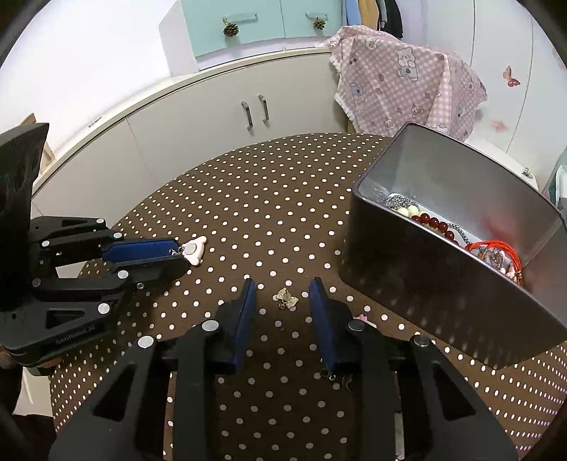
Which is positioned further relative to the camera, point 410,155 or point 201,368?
point 410,155

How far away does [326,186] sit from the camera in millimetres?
181

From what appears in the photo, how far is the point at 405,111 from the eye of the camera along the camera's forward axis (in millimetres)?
639

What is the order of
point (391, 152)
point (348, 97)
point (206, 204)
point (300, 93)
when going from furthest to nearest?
1. point (348, 97)
2. point (300, 93)
3. point (206, 204)
4. point (391, 152)

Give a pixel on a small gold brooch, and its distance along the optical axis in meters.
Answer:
(286,298), 0.124 meters

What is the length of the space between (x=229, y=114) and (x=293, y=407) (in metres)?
0.706

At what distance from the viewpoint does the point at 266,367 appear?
0.100 metres

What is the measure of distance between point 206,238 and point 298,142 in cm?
15.0

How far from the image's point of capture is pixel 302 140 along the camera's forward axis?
0.234 meters

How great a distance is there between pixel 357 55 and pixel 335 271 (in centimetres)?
93.5

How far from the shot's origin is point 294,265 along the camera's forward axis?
0.138 m

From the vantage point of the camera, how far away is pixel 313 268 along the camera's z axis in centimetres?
13.5

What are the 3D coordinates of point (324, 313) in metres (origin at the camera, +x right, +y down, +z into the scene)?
(0.017, 0.034, 0.086)

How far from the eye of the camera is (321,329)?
0.084 meters

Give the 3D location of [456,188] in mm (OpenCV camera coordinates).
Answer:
(124, -30, 117)

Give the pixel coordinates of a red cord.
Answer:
(497, 249)

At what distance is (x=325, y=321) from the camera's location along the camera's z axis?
82mm

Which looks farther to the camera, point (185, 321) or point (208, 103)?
point (208, 103)

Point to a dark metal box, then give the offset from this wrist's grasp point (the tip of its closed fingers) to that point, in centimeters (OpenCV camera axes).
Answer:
(439,269), offset (5.8, -2.2, -6.3)

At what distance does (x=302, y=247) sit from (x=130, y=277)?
0.112m
